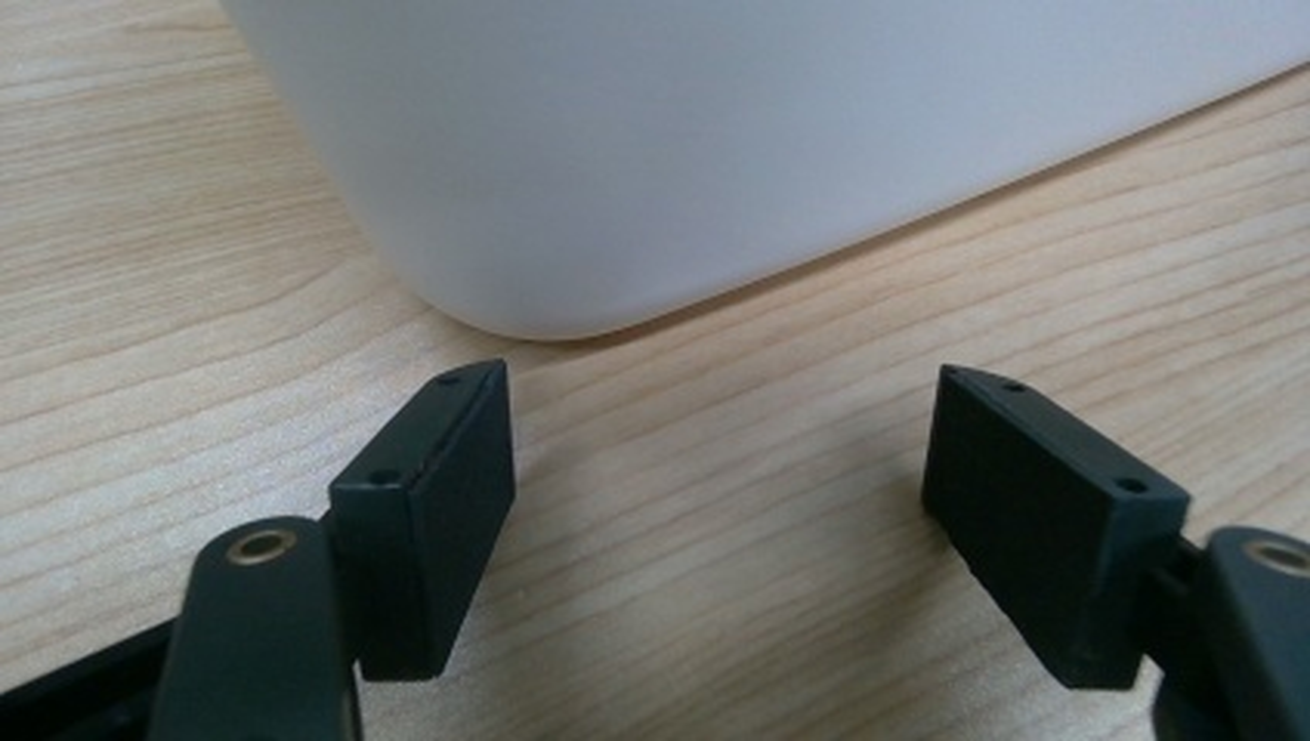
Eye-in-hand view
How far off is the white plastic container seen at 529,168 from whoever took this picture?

76 mm

